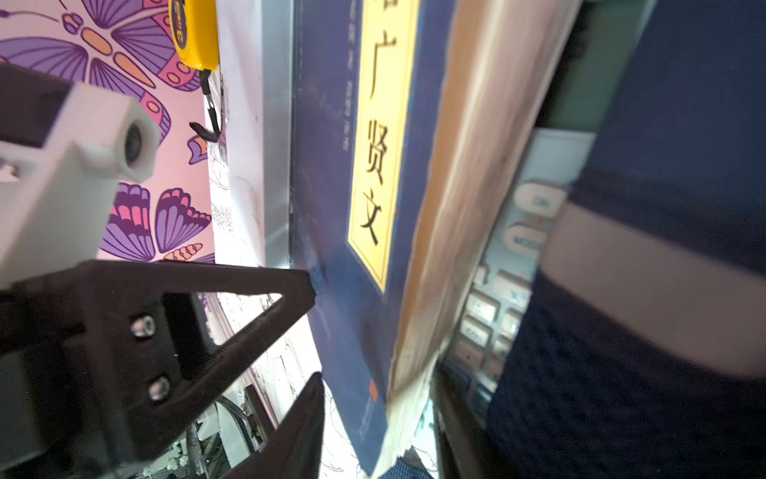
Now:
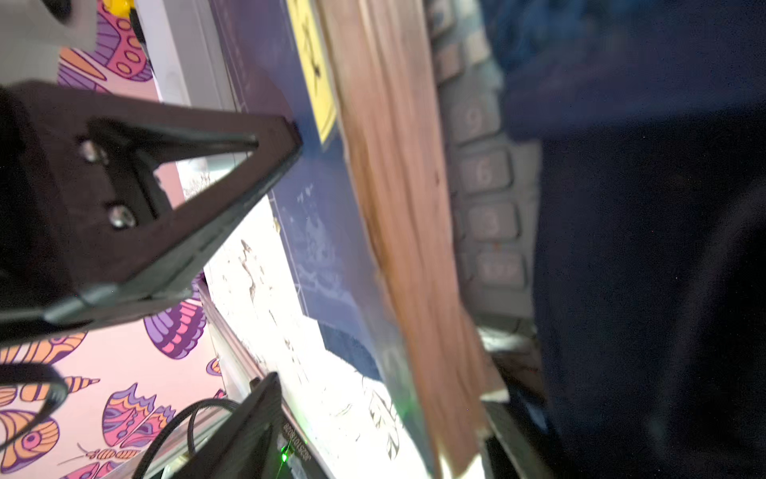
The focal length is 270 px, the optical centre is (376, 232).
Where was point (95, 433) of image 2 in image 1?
hidden
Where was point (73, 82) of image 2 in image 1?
[120, 85]
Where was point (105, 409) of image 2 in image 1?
hidden
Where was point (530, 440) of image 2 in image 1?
on the gripper
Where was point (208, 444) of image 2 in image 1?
on the gripper
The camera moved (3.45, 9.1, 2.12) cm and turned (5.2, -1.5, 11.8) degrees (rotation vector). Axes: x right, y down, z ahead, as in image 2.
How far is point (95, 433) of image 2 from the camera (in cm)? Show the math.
In image 1: hidden, so can't triangulate
Estimated depth ≈ 43.3 cm
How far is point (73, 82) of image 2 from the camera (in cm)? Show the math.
In image 1: (120, 85)
Lens distortion: small, but non-square pixels can throw off triangulation
Estimated depth ≈ 29.7 cm
